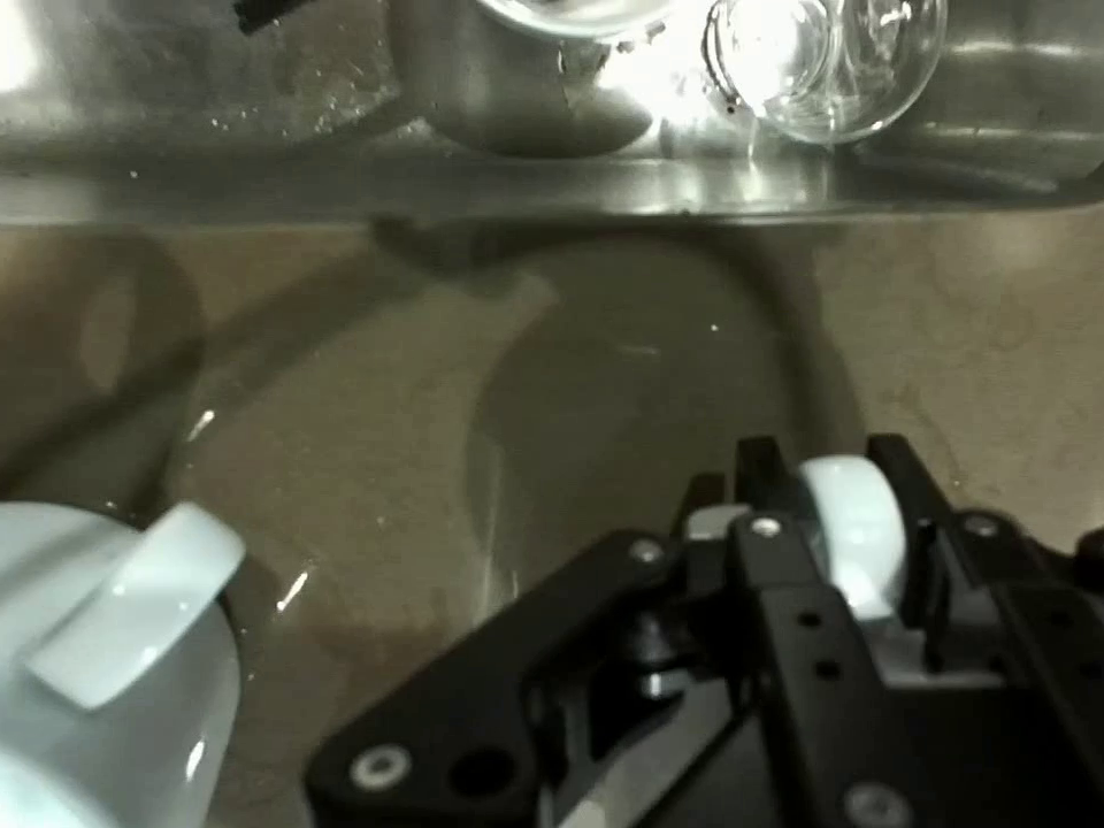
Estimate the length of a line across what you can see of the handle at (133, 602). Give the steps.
Actual span ≈ 1.3 cm
Endpoints: (107, 577), (175, 641)
Span in pixels = sqrt((175 - 107)^2 + (641 - 577)^2) = 93 px
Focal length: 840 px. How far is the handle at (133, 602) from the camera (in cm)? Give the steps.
Distance from the camera = focal length * actual span / span in pixels = 840 * 1.3 / 93 = 11.7 cm
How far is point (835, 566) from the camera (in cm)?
13.5
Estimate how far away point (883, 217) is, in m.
0.184
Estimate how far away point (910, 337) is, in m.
0.194
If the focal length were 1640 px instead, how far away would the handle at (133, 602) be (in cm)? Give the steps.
Distance from the camera = focal length * actual span / span in pixels = 1640 * 1.3 / 93 = 22.9 cm
